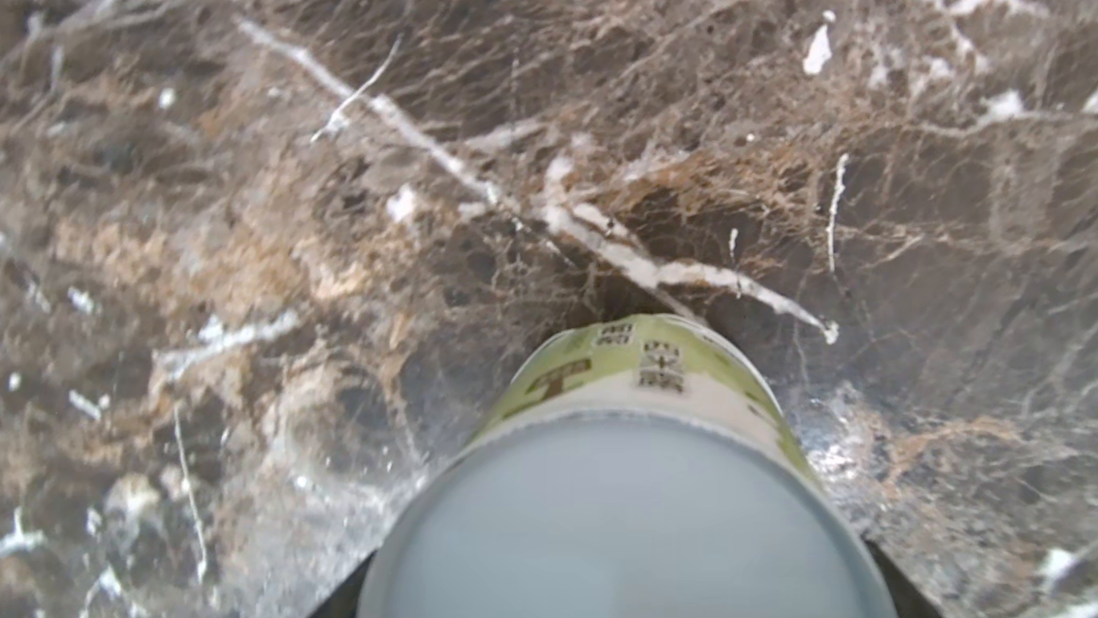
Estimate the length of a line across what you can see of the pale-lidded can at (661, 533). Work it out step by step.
Physical span: about 5.8 cm
Opposite edges: (390, 533), (853, 533)
Span in the image = 853 - 390 = 463 px
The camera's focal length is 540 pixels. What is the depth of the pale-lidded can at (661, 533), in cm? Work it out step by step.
Distance from the camera = focal length * physical span / span in the image = 540 * 5.8 / 463 = 6.8 cm
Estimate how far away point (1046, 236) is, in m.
0.137
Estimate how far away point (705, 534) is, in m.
0.067
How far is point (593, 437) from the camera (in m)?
0.068
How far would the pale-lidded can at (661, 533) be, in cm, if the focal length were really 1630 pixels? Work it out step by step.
Distance from the camera = focal length * physical span / span in the image = 1630 * 5.8 / 463 = 20.4 cm
